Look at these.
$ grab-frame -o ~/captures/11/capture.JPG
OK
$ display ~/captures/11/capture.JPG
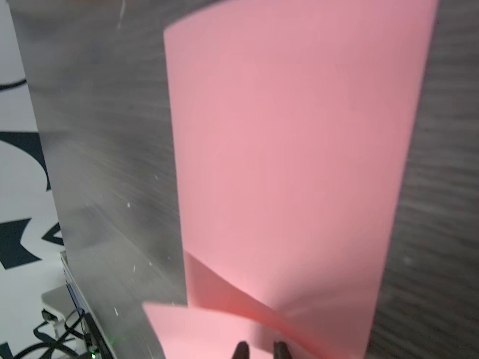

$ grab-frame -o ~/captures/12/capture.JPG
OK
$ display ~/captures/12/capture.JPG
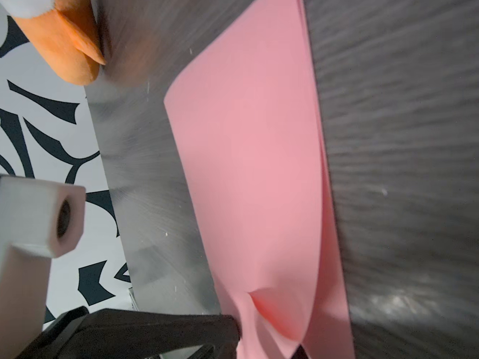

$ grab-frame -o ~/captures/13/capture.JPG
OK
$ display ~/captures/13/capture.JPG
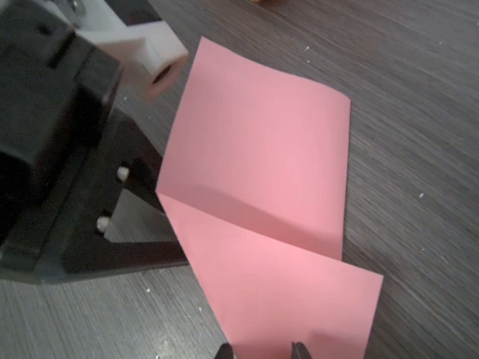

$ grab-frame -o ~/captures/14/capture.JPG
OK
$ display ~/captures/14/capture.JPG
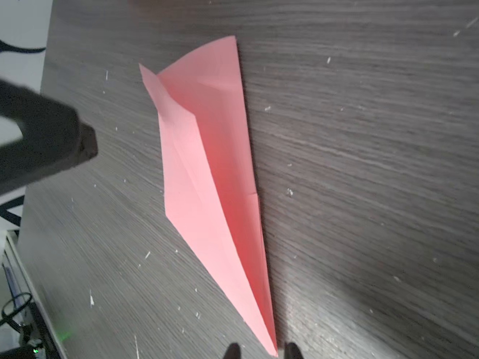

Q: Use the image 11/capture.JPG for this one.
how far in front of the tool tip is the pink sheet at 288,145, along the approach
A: I'd say 1.4 cm.
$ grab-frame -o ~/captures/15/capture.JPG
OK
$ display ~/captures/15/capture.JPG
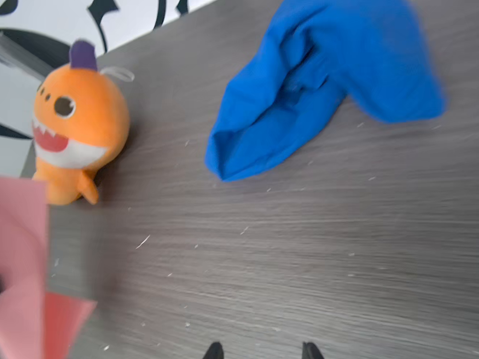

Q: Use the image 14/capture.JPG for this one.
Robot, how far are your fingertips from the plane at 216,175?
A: Around 10.9 cm to the plane at 216,175.
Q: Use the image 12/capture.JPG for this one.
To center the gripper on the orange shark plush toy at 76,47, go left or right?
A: Left for the orange shark plush toy at 76,47.
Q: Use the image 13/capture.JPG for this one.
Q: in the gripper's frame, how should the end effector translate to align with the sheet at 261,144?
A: I'd say 0.0 cm to the right and 5.5 cm up.
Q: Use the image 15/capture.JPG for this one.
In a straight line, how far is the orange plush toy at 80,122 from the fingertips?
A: The gap is 31.7 cm.
